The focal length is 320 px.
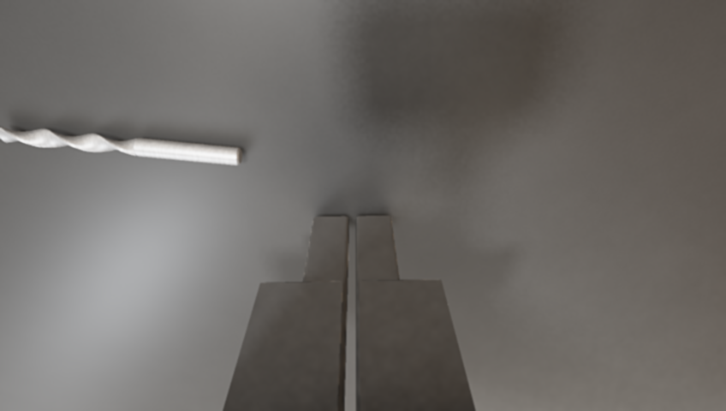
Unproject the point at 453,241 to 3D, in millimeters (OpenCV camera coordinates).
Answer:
(35, 14, 126)

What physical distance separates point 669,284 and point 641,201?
0.202 ft

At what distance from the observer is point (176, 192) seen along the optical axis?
0.355 ft

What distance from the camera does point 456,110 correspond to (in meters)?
0.09

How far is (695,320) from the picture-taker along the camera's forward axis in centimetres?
16.5

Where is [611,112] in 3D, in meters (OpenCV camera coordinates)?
(0.073, -0.027, 0.095)

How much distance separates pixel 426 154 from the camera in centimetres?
10.2

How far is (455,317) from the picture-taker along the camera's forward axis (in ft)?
0.52

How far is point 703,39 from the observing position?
8.4 centimetres

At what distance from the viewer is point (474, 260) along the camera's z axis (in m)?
0.13

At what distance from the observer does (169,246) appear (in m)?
0.12

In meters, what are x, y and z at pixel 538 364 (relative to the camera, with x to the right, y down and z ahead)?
(0.102, 0.092, 0.189)

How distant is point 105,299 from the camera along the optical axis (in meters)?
0.14

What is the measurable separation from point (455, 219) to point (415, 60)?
0.06 m
